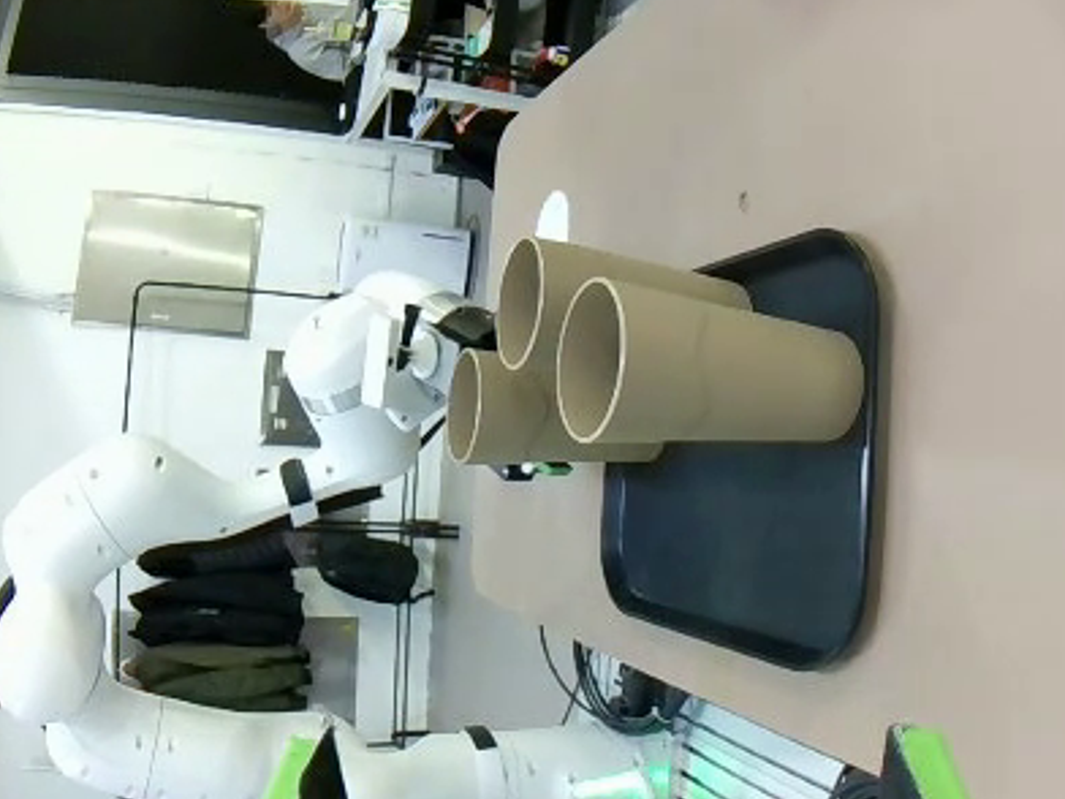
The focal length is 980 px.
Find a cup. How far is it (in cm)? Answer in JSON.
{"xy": [658, 368], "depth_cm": 47.9}
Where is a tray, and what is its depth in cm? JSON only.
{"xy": [737, 544], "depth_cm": 65.8}
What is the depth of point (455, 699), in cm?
422.3
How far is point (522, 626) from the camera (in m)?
3.50
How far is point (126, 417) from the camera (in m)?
3.93
